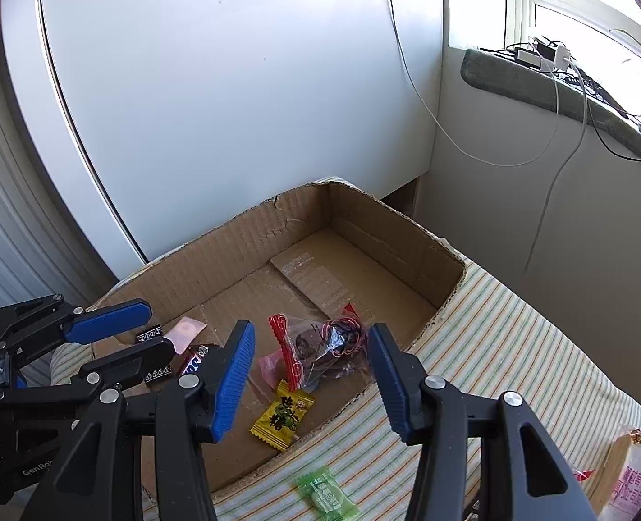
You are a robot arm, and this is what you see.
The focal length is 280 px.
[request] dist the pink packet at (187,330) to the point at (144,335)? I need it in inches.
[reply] 2 inches
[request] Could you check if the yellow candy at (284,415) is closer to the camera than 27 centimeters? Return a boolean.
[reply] True
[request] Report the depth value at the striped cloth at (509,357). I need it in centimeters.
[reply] 19 centimeters
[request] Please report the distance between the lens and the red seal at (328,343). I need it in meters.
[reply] 0.17 meters
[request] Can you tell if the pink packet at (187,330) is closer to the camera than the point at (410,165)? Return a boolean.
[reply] True
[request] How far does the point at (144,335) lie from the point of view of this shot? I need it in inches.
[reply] 8 inches
